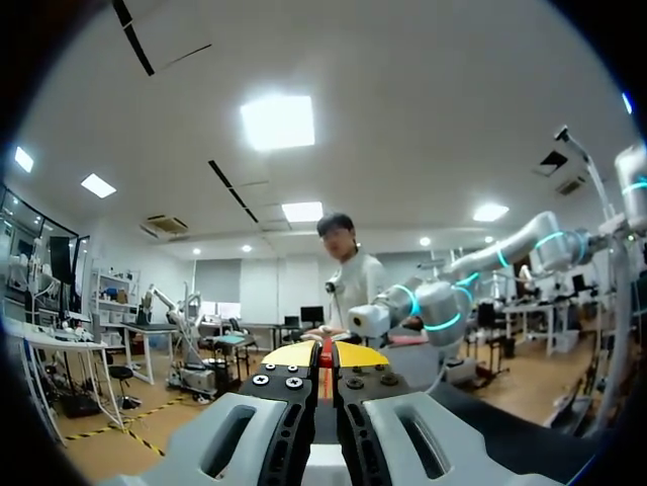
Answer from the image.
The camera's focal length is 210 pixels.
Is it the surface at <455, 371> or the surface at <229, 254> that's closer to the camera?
the surface at <455, 371>
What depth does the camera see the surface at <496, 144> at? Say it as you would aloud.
one hundred sixty-three centimetres
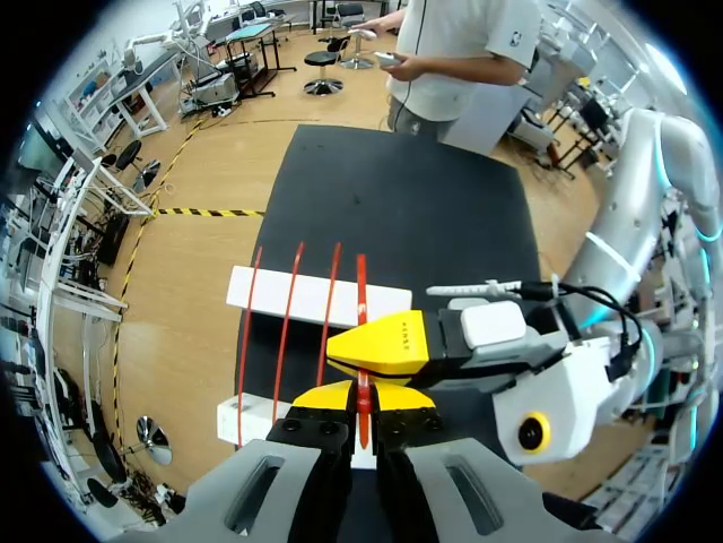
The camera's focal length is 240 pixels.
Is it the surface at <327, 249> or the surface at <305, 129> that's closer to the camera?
the surface at <327, 249>
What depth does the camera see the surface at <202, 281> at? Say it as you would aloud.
one hundred eighteen centimetres
